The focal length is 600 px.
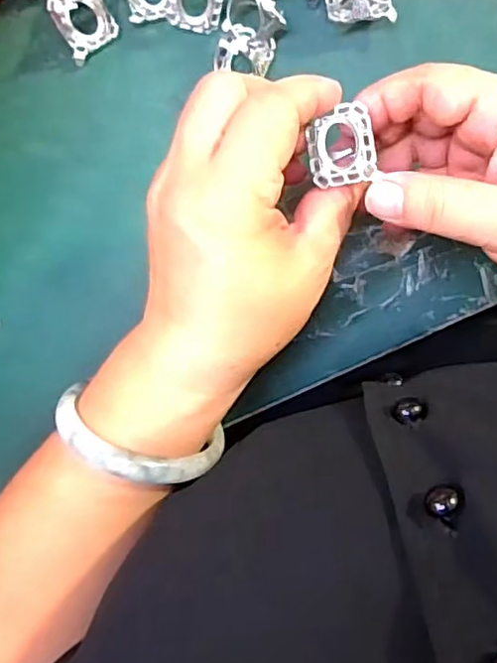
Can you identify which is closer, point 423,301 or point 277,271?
point 277,271

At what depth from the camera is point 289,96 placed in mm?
200

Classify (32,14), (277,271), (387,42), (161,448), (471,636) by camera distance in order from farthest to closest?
(32,14) > (387,42) > (161,448) > (277,271) > (471,636)

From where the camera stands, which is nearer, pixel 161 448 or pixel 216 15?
pixel 161 448

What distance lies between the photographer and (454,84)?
0.205 metres

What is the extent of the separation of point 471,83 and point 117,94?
0.595 feet

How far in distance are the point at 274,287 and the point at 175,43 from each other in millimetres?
161

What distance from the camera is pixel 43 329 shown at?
13.00 inches

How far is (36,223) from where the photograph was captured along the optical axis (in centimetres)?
32.4

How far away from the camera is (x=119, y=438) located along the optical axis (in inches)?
9.25

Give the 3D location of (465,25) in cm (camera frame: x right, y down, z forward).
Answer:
(10.6, -14.9, 27.0)

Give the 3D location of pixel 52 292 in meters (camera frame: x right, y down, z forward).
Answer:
(-0.099, -0.022, 0.327)

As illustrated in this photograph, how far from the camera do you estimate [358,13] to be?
26.7cm

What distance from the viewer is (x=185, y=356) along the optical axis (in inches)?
8.91

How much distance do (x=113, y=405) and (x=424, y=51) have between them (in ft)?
0.708

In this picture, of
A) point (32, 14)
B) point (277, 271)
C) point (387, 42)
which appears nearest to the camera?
point (277, 271)

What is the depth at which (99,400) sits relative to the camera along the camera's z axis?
24.6cm

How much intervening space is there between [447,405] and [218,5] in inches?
8.39

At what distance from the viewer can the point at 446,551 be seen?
6.29 inches

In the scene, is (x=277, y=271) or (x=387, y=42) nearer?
(x=277, y=271)

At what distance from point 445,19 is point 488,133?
0.333 feet

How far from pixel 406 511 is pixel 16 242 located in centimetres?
24.5

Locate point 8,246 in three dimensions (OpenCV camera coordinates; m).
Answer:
(-0.120, -0.045, 0.327)
